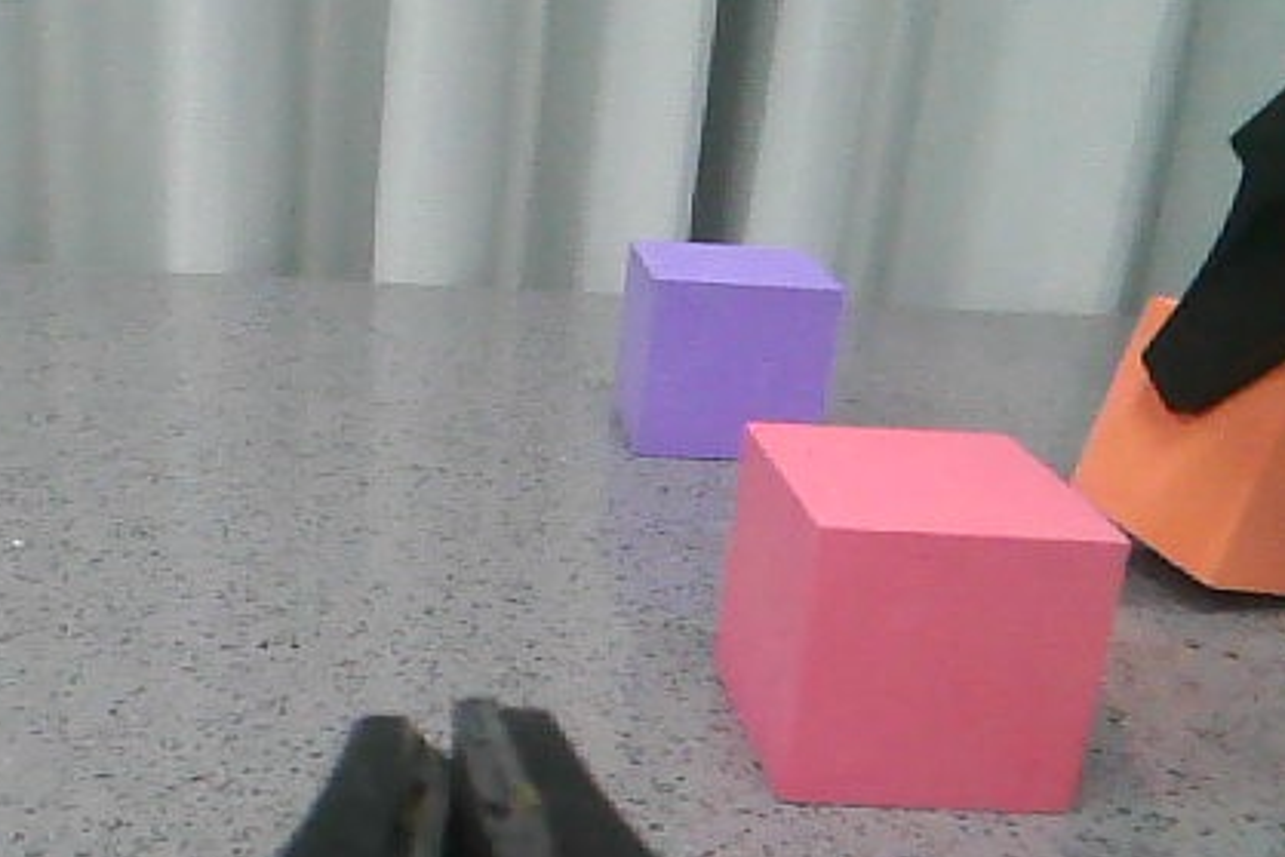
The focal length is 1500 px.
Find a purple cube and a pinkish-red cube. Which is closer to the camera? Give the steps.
Purple cube: pixel (727, 324), depth ≈ 47.9 cm
Pinkish-red cube: pixel (917, 575), depth ≈ 28.6 cm
Depths: 28.6 < 47.9
Closer: pinkish-red cube
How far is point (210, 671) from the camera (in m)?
0.34
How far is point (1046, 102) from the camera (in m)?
0.70
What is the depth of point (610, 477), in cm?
47.3
